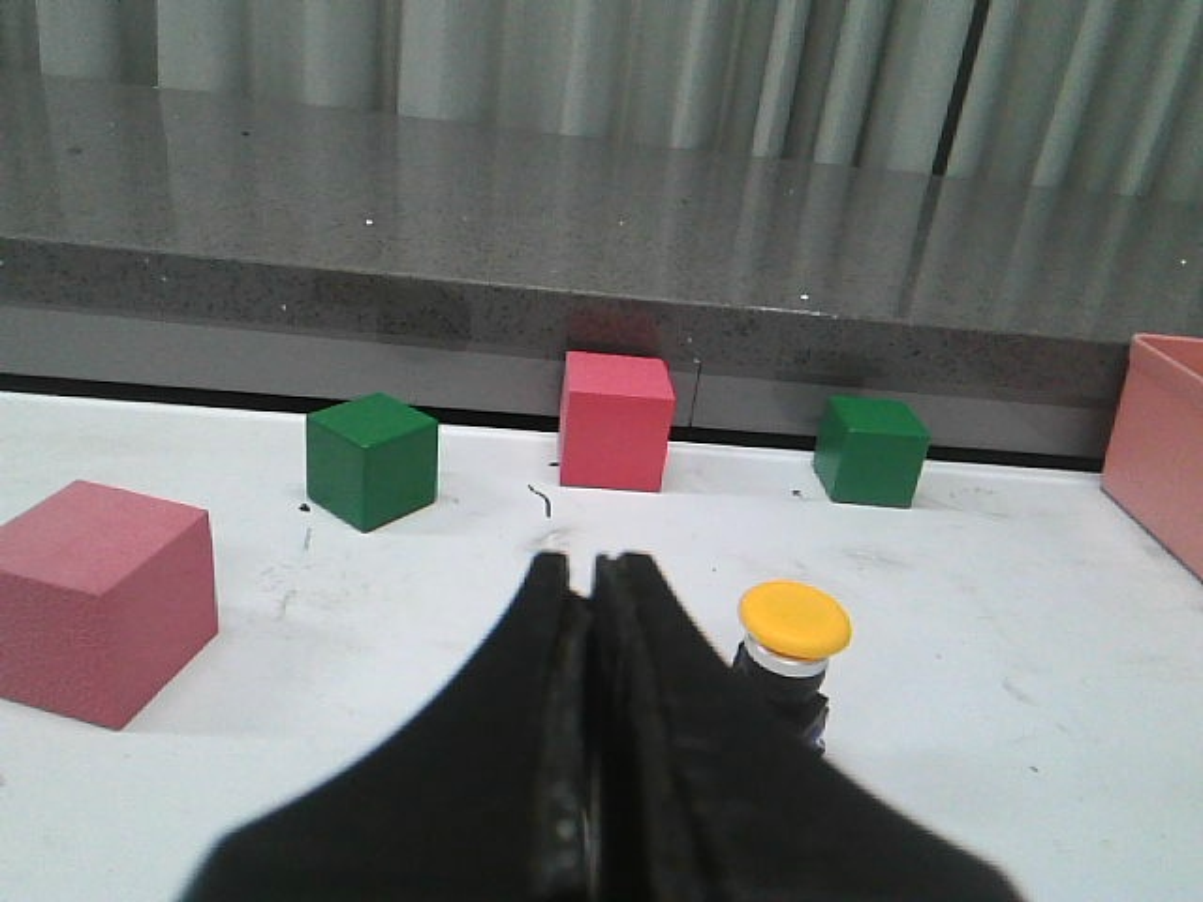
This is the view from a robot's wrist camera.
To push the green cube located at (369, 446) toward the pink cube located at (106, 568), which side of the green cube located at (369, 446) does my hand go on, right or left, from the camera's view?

right

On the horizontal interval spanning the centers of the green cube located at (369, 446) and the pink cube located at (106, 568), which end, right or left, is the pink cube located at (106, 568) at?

left

